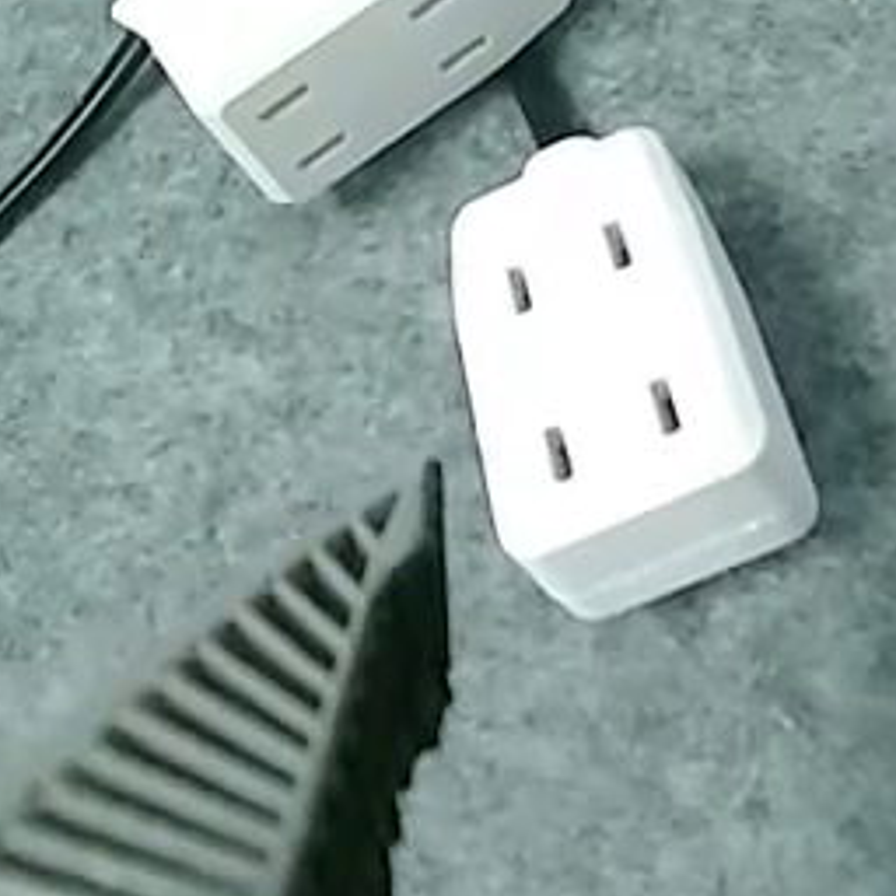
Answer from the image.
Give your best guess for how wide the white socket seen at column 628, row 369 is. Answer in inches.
That'd be about 1.2in.

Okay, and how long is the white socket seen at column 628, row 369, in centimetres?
around 4.8cm

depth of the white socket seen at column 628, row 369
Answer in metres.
Roughly 0.154m from the viewpoint.

